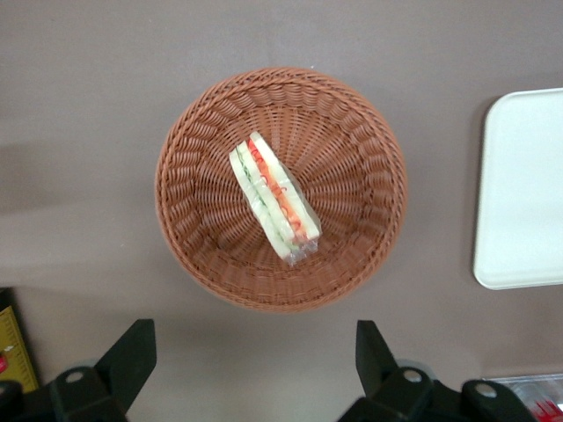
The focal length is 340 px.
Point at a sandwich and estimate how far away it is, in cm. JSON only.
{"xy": [274, 210], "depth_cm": 34.9}
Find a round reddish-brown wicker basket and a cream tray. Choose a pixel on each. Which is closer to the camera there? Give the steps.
Round reddish-brown wicker basket: at (181, 168), depth ≈ 40.3 cm
Cream tray: at (523, 189), depth ≈ 45.1 cm
Comparison: 40.3 < 45.1
Closer: round reddish-brown wicker basket
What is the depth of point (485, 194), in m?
0.45
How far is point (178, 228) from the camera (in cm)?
41.4
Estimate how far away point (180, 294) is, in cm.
49.1
